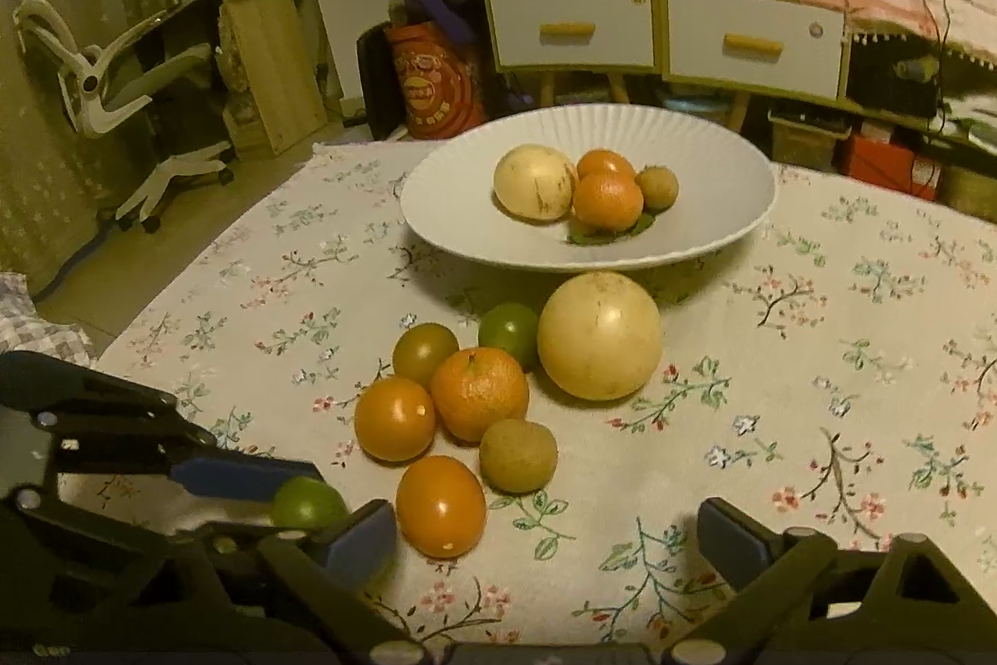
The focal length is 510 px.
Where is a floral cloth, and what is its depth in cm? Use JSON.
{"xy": [885, 365], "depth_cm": 19.6}
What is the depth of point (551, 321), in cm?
19.4
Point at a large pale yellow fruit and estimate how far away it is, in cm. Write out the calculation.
Position in the image: (598, 325)
Edge pixels: (599, 272), (599, 400)
Size in the image = 400 - 272 = 128 px
Actual size ≈ 4.9 cm
Depth = focal length * actual size / size in the image = 510 * 4.9 / 128 = 19.5 cm
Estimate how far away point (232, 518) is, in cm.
18.5
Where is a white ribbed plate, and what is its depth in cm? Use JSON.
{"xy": [728, 184], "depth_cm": 26.4}
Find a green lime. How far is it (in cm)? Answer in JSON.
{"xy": [303, 502], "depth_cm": 15.7}
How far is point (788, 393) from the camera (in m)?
0.192
